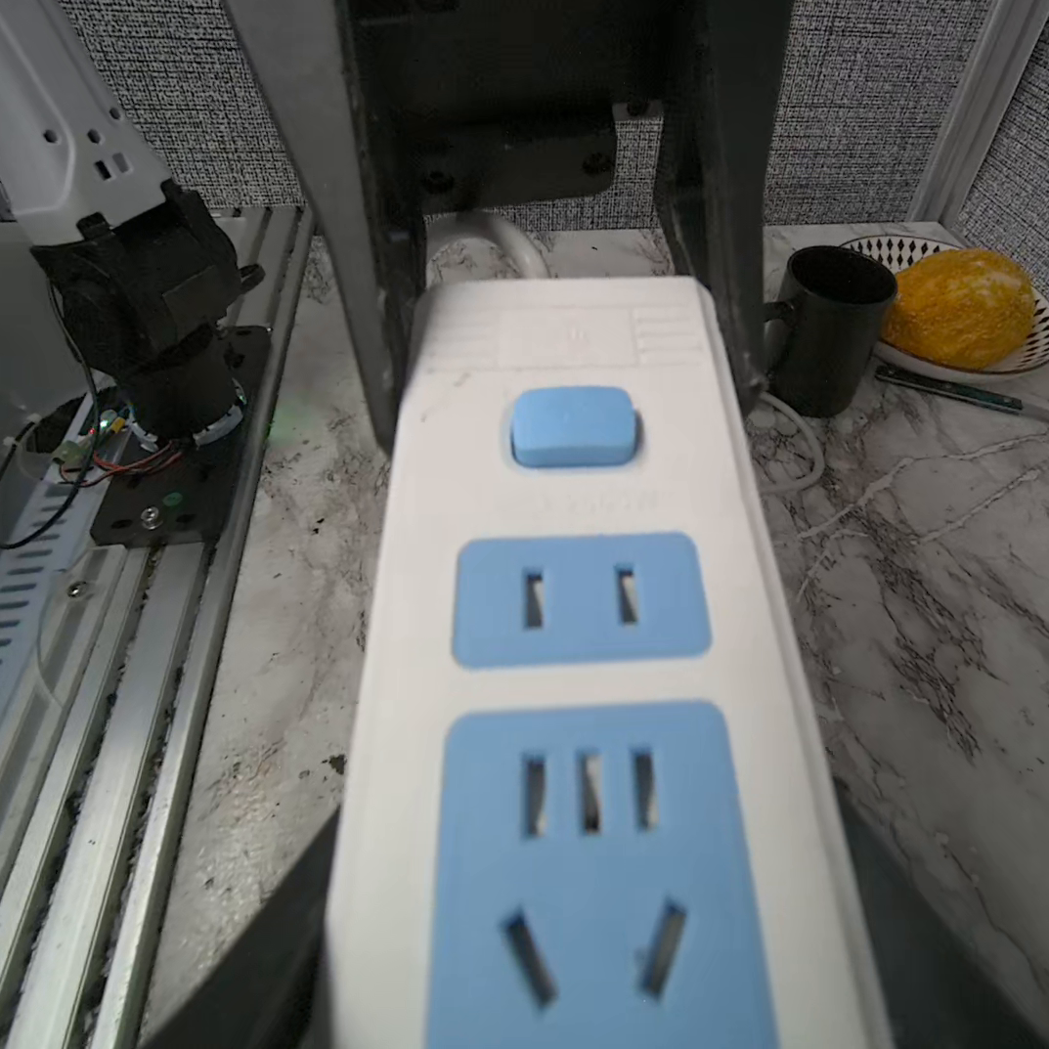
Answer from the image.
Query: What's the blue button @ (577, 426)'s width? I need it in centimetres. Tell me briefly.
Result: The physical width of the blue button @ (577, 426) comes out to 1.5 cm.
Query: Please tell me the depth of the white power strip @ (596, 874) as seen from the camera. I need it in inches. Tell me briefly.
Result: The camera sees the white power strip @ (596, 874) at a depth of 2.7 in.
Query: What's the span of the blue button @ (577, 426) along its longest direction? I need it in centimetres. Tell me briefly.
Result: A ruler laid along the blue button @ (577, 426) would read about 2.1 cm.
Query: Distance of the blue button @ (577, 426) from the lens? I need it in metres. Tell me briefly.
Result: The distance from the camera to the blue button @ (577, 426) is 0.112 m.
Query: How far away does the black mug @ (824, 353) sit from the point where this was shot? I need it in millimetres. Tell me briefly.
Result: The range from the camera to the black mug @ (824, 353) is 512 mm.
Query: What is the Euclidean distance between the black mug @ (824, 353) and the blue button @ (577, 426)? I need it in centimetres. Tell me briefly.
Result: Straight-line distance, the black mug @ (824, 353) to the blue button @ (577, 426): 44.4 cm.
